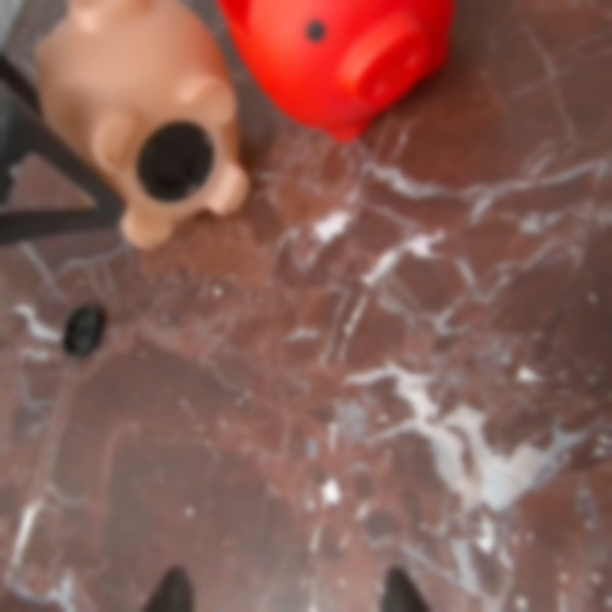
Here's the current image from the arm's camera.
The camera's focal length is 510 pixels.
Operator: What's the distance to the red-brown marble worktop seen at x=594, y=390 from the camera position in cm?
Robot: 18.7
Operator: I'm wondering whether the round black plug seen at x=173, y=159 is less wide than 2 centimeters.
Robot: no
